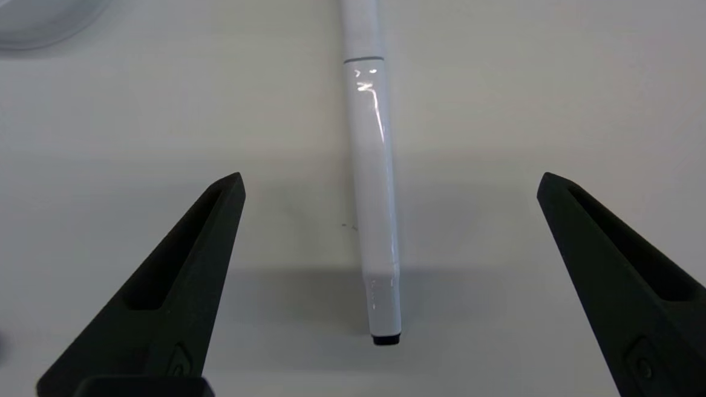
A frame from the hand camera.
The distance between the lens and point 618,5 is 15.7 centimeters.
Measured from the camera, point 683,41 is 15.6 centimeters away.
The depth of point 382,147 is 15.6 centimeters.
